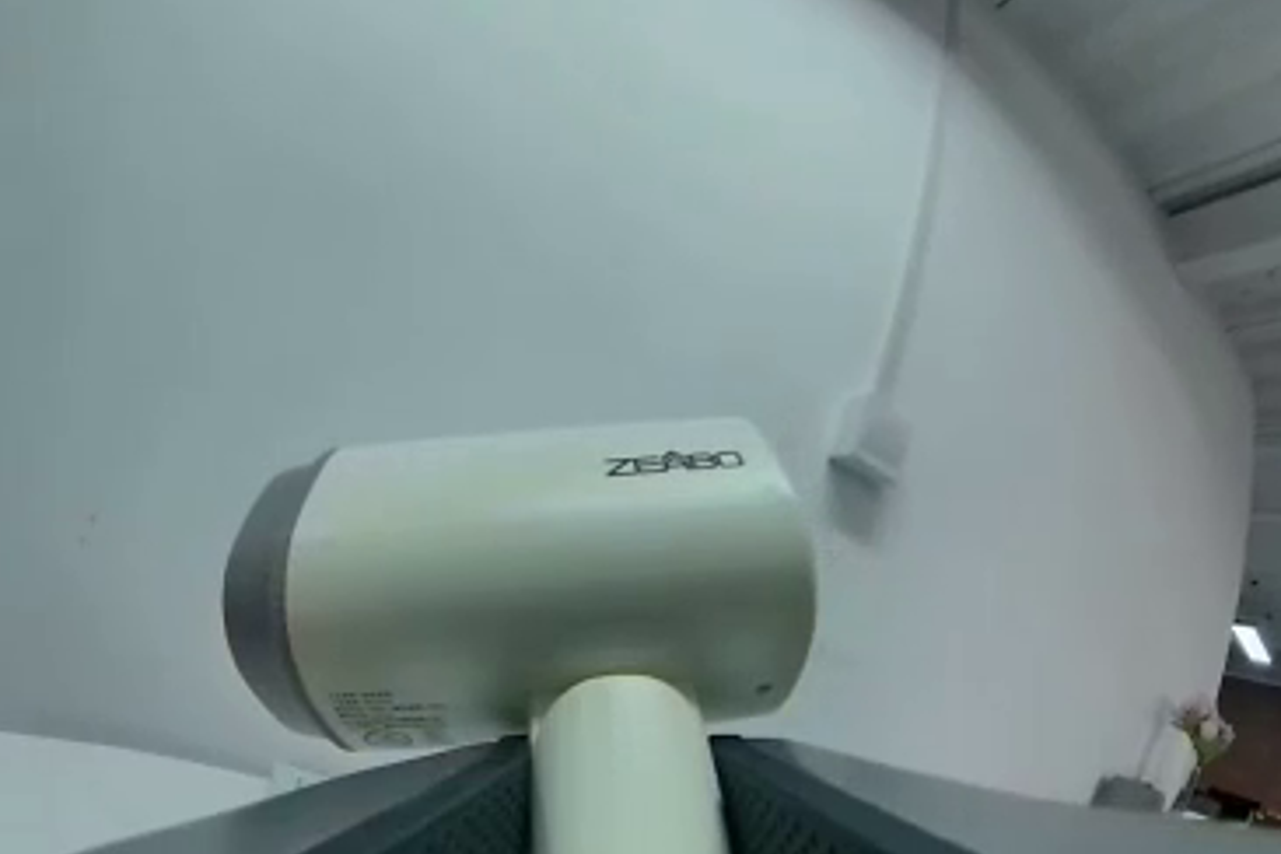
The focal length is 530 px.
Quick check: width of the barrel?
5.5 cm.

